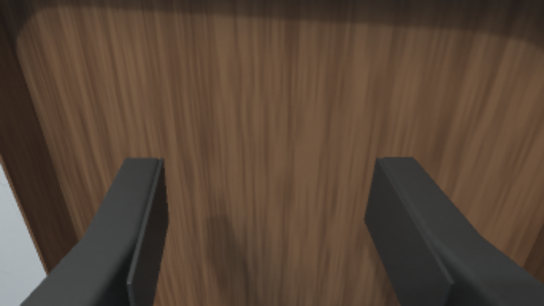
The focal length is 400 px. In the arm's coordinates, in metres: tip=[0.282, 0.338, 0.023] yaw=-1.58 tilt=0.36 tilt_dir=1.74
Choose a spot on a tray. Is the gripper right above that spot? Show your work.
Tray: at (308, 105)
Going straight down, the gripper lands at: (291, 133)
Offset right in the image ≈ 0.004 m
Offset up in the image ≈ 0.010 m
Image right, in the arm's axes = (cos(yaw), sin(yaw)) = (cos(-1.58), sin(-1.58)) = (-0.009, -1.000)
Image up, in the arm's axes = (-sin(yaw), cos(yaw)) = (1.000, -0.009)
Move = offset right * image right + offset up * image up = 0.004 * (-0.009, -1.000) + 0.010 * (1.000, -0.009) = (0.010, -0.004) m
Target = tip + move = (0.282, 0.338) + (0.010, -0.004) = (0.292, 0.334) m
Distance to move = sqrt(0.010^2 + (-0.004)^2) = 0.011 m
Lined up (within 0.02 m)? 0.011 < 0.02, so yes
